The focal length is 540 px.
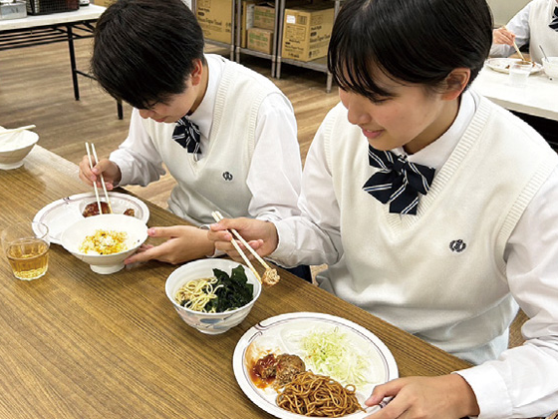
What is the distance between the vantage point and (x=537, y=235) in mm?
983

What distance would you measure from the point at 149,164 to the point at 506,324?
1.18m

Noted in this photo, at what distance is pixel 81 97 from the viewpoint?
4946mm

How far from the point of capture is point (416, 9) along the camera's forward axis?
0.82 m

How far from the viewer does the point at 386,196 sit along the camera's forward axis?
3.77 feet

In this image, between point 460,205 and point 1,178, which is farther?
point 1,178

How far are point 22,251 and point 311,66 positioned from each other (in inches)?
178

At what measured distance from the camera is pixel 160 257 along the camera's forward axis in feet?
4.01

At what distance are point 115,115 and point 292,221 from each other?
3632mm

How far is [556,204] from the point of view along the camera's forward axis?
971 mm

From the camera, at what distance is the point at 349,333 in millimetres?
1023

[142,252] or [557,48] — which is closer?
[142,252]

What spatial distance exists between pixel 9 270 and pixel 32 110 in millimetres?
3821

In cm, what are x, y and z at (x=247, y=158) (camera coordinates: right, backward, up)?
(-9, -155, 15)

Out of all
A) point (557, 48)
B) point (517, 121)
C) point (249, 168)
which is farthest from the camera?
point (557, 48)

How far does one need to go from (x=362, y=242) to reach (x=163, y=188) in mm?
2270

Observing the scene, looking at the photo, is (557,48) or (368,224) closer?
(368,224)

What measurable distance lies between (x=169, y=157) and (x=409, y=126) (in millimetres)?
947

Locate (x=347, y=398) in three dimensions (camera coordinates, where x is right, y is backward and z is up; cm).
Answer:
(11, -91, -31)

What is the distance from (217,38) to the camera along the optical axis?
5.99 meters

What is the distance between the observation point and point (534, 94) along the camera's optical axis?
7.94 feet

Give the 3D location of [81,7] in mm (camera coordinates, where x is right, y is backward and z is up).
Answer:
(-1572, -4294, 1604)

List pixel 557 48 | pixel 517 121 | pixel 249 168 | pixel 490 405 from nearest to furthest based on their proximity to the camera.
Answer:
1. pixel 490 405
2. pixel 517 121
3. pixel 249 168
4. pixel 557 48
